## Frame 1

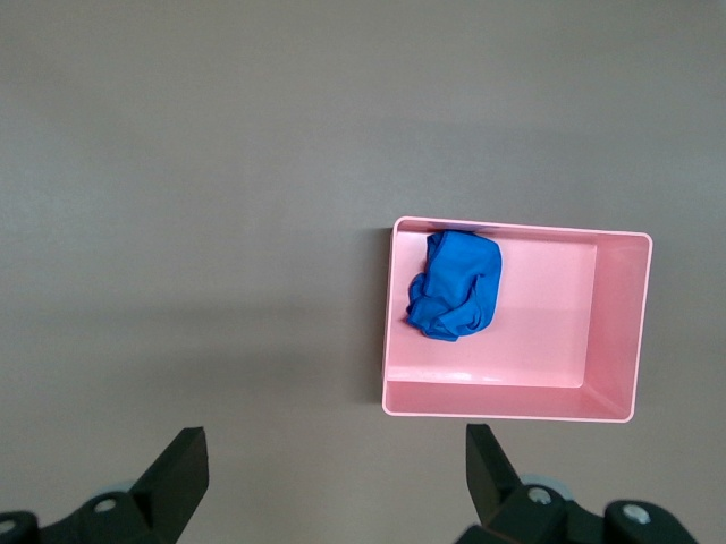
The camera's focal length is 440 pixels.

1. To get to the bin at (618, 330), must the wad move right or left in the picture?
right
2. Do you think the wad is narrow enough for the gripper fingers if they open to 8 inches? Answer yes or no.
yes
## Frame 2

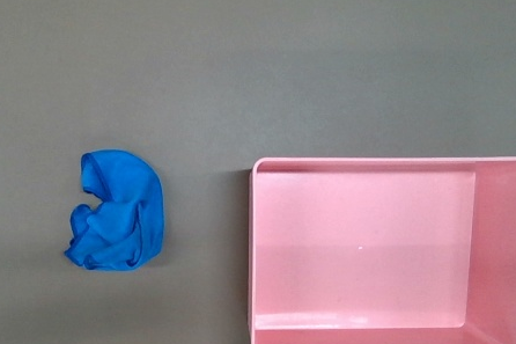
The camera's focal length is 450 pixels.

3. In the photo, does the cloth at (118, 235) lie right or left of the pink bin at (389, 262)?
left
